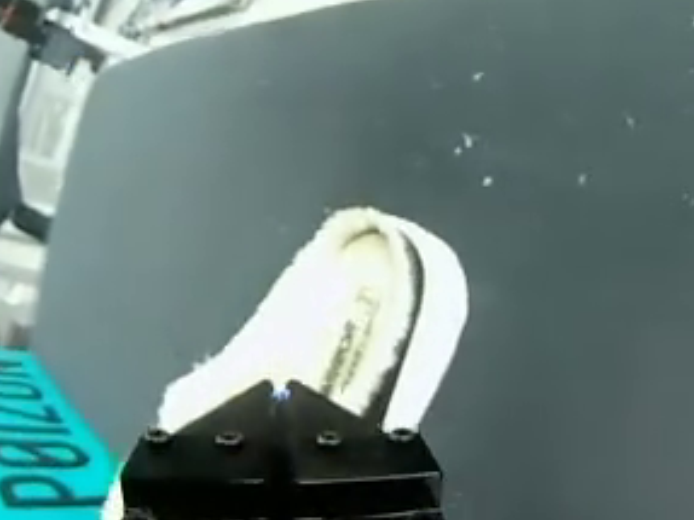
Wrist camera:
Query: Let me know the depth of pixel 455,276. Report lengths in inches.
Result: 9.5 in, roughly.
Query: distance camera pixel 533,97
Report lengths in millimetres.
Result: 236 mm, roughly.
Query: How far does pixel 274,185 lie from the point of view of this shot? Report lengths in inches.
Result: Somewhere near 13.5 in.
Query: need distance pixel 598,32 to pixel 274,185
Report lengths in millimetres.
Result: About 226 mm, straight-line.
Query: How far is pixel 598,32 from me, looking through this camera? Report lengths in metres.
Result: That's 0.216 m.
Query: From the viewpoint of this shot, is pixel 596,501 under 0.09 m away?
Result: no
